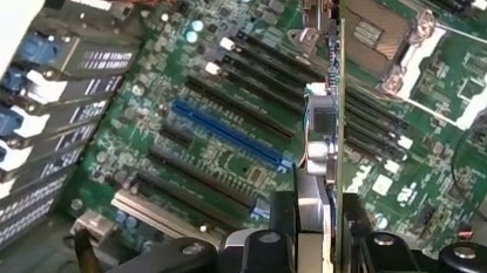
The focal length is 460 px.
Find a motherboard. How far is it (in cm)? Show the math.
Location: (200, 137)
Edges: (133, 7), (484, 196)
Size in pixels = √((484 − 133)² + (196 − 7)²) = 399 px
Actual size ≈ 29.8 cm
Depth = focal length × actual size ÷ size in pixels = 460 × 29.8 ÷ 399 = 34.4 cm
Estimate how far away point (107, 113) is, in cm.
35.1
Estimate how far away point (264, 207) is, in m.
0.346
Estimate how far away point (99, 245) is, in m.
0.332
